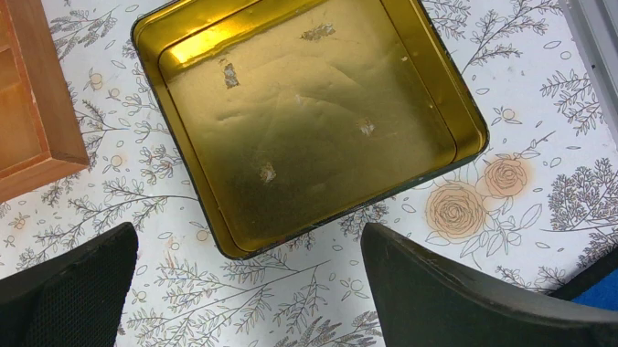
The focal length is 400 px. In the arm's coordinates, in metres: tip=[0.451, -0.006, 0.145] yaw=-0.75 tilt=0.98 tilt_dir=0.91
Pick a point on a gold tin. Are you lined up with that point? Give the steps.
Gold tin: pixel (320, 110)
Going straight down, the gripper lands at: (278, 227)
Error right in the image ≈ 0.031 m
Error up in the image ≈ 0.083 m
Image right, in the arm's axes = (cos(yaw), sin(yaw)) = (cos(-0.75), sin(-0.75)) = (0.732, -0.682)
Image up, in the arm's axes = (-sin(yaw), cos(yaw)) = (0.682, 0.732)
Move = error right × image right + error up × image up = 0.031 × (0.732, -0.682) + 0.083 × (0.682, 0.732) = (0.079, 0.040) m
New position = tip + move = (0.451, -0.006) + (0.079, 0.040) = (0.530, 0.034) m
Distance to move = √(0.079² + 0.040²) = 0.089 m
Lined up (within 0.02 m)? 0.089 ≥ 0.02, so no
